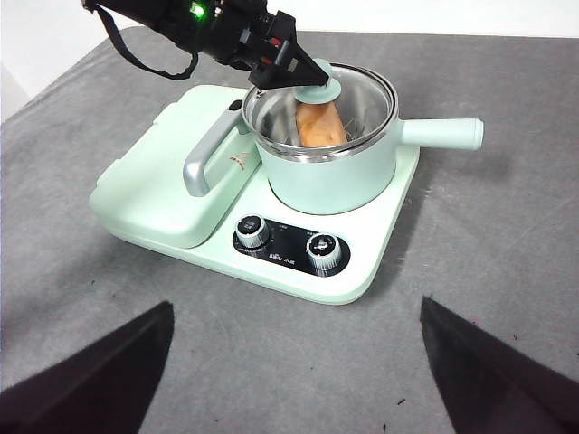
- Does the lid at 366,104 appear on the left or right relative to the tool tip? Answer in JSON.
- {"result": "right"}
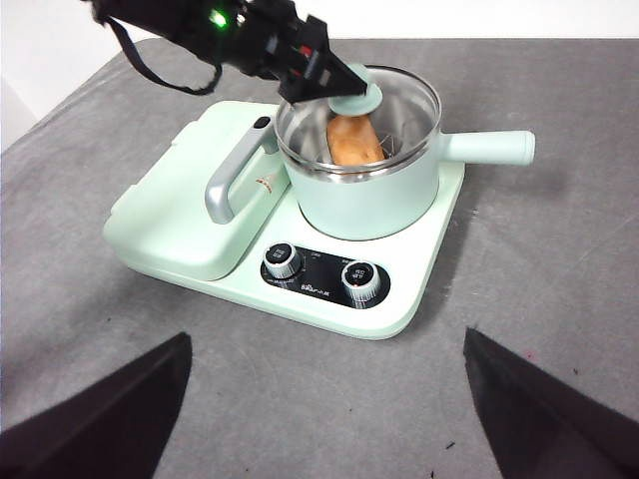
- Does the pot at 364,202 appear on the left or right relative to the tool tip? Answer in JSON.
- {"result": "right"}
